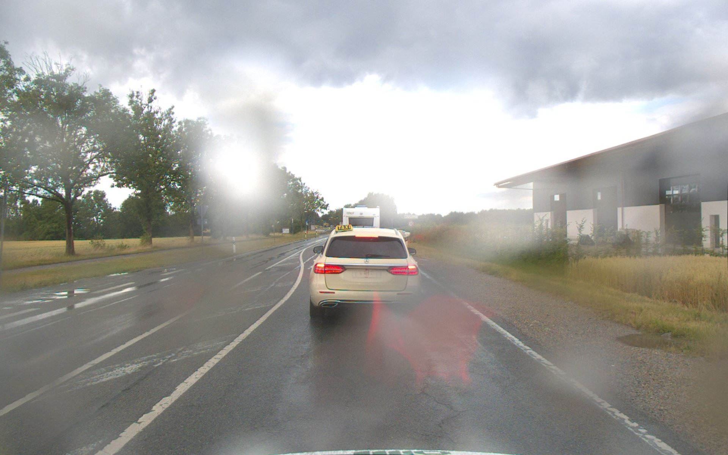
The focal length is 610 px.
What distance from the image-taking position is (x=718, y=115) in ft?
106

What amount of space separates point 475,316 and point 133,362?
228 inches

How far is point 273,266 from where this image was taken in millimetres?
23596

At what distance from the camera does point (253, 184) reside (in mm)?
79393

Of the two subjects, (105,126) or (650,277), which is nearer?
(650,277)

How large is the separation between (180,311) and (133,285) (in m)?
6.86

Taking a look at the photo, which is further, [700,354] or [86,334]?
[86,334]

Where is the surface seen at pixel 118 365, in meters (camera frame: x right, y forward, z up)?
(-2.78, 6.77, -1.49)

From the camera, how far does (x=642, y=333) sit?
34.8 feet

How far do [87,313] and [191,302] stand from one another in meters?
1.99

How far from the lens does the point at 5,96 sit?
2236cm

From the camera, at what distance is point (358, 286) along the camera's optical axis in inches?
362

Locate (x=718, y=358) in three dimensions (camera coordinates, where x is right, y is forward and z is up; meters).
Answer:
(4.41, 7.74, -1.62)

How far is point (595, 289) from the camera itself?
16.2 m

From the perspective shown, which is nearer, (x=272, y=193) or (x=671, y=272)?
(x=671, y=272)

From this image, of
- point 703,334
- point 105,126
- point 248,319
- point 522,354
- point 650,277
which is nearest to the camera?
point 522,354

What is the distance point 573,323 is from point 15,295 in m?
14.9

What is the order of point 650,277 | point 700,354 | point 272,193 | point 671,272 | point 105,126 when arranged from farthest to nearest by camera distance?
point 272,193 → point 105,126 → point 650,277 → point 671,272 → point 700,354

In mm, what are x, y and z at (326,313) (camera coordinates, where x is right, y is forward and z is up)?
(-647, 9115, -1273)

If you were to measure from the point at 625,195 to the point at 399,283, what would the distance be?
51.8 meters

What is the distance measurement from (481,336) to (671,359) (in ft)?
7.91

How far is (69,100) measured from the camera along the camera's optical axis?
3607 centimetres

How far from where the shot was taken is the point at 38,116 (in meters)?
34.6
